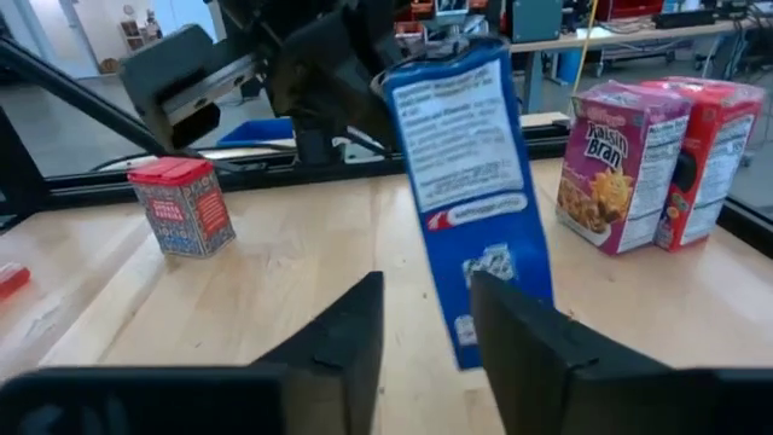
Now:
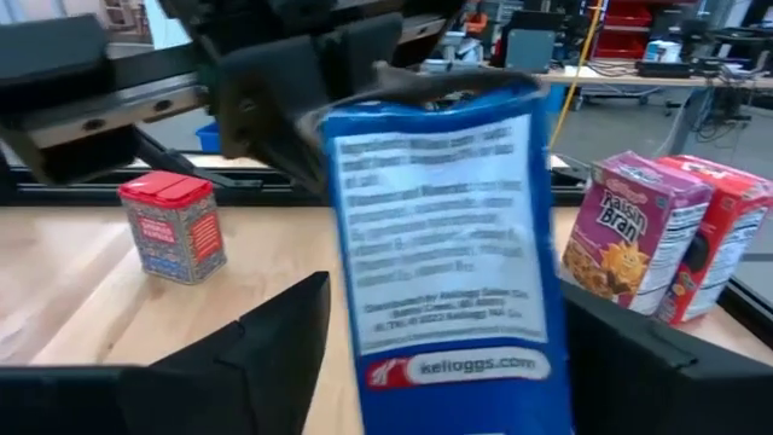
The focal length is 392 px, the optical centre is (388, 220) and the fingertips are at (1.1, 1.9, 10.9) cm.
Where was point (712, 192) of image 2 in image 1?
[691, 105]
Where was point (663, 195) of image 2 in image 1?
[639, 112]
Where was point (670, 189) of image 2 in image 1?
[646, 105]
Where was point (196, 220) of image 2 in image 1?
[200, 196]
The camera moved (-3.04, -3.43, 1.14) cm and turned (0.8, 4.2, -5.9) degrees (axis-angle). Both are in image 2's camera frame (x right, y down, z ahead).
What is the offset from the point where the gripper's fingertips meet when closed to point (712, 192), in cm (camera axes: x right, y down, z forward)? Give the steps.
Match in image 1: (691, 105)
Lens distortion: small
Without the rotation = (691, 105) rotated by (-0.8, -4.2, 5.9) degrees = (656, 145)
Shift in x = 656 - 712 = -56 px
Pixels from centre = 656 - 388 = 268 px
Depth = (focal length * move right - pixels from centre * move ahead) / shift = (392 * (-3.04) - 268 * 1.14) / (-56) = (-1191.68 - 305.52) / (-56) = -1497.2 / (-56) = 26.7 cm
Right of the camera: about 22.4 cm
Down from the camera: about -1.9 cm
From the fingertips = (right, down, depth) - fingertips = (22.4, -1.9, 26.7) - (1.1, 1.9, 10.9) = (21.3, -3.8, 15.8) cm
Between the fingers? no
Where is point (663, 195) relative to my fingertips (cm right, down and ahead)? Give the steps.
Match in image 1: (639, 112)
Lens distortion: small
Without the rotation = (639, 112) rotated by (-0.8, -4.2, 5.9) degrees = (608, 146)
Shift in x = 608 - 663 = -55 px
Pixels from centre = 608 - 388 = 220 px
Depth = (focal length * move right - pixels from centre * move ahead) / shift = (392 * (-3.04) - 220 * 1.14) / (-55) = (-1191.68 - 250.8) / (-55) = -1442.48 / (-55) = 26.2 cm
Right of the camera: about 18.7 cm
Down from the camera: about -1.7 cm
From the fingertips = (right, down, depth) - fingertips = (18.7, -1.7, 26.2) - (1.1, 1.9, 10.9) = (17.6, -3.6, 15.3) cm
Between the fingers? no
